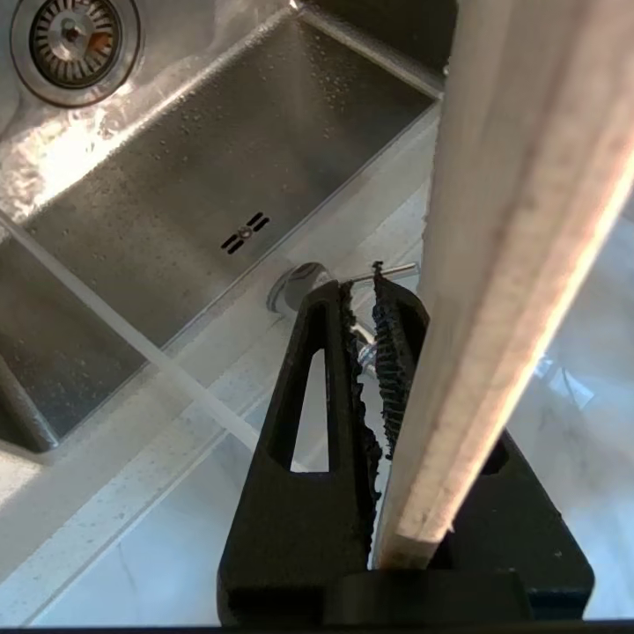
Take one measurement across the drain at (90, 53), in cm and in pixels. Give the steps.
Physical size ≈ 10.9 cm
Endpoints: (12, 53), (136, 53)
Size in the image = 136 - 12 = 124 px
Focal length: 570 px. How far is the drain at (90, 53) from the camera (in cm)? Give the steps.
Distance = focal length × physical size / size in the image = 570 × 10.9 / 124 = 50.1 cm
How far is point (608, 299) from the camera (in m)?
0.575
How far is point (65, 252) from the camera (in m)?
0.528
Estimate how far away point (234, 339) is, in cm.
53.2
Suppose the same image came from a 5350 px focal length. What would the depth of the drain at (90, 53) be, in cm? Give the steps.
Distance = focal length × physical size / size in the image = 5350 × 10.9 / 124 = 470.3 cm
